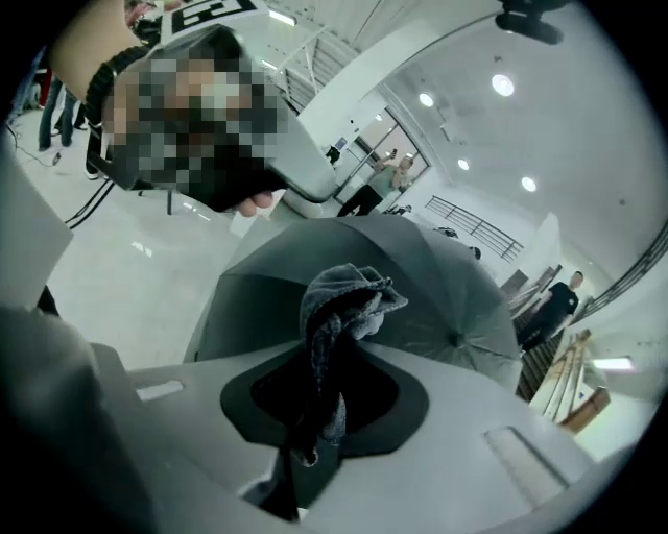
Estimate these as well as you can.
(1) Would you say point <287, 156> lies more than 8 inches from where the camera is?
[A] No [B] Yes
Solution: [A]
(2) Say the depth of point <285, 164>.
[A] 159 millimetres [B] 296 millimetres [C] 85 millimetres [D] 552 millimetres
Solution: [C]
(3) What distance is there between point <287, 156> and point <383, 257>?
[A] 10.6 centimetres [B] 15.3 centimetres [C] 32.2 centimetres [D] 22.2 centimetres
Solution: [D]
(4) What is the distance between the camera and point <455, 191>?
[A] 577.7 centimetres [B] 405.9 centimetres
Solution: [A]
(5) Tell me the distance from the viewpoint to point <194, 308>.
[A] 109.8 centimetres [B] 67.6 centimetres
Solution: [B]
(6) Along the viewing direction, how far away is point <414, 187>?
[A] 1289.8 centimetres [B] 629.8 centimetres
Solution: [B]
